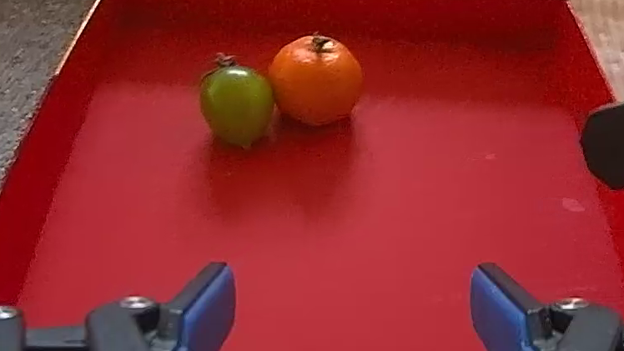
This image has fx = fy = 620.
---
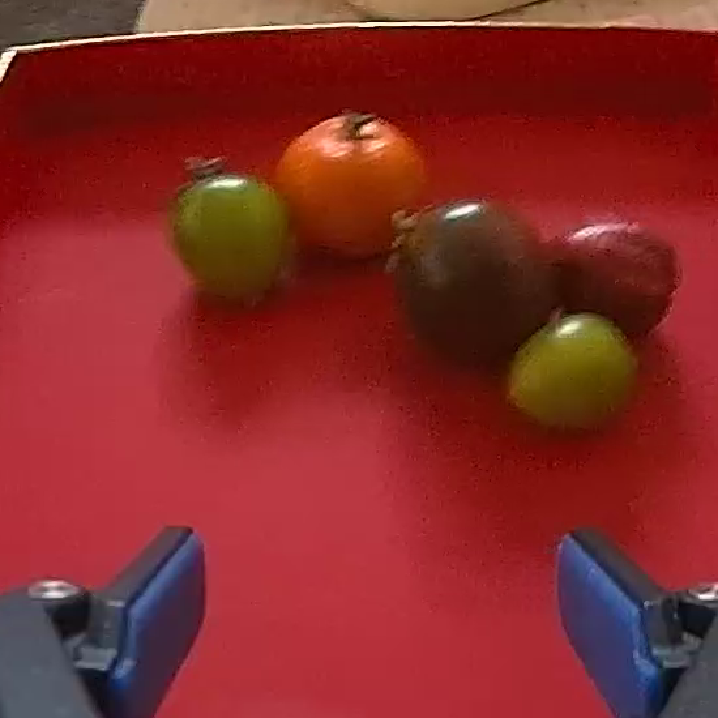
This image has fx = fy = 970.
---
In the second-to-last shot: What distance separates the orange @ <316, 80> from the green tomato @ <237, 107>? 3.5cm
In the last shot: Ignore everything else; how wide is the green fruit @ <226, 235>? 3.5cm
